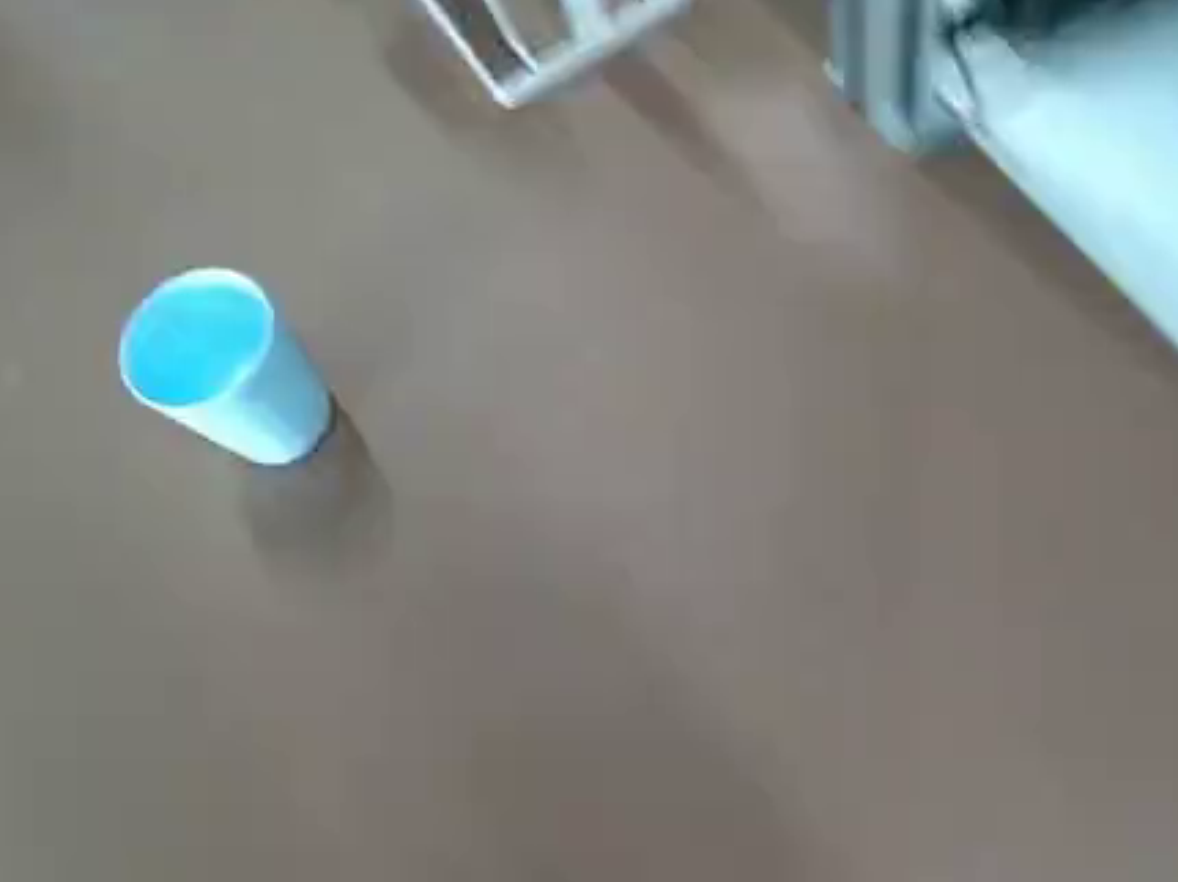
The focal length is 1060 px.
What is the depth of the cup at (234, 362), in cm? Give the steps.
True span ~ 7.4 cm
Opposite edges: (196, 432), (268, 300)
Span in pixels = sqrt((268 - 196)**2 + (432 - 300)**2) = 150 px
Depth = focal length * true span / span in pixels = 1060 * 7.4 / 150 = 52.3 cm
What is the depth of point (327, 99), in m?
0.642
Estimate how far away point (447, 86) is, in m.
0.631
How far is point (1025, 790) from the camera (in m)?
0.456
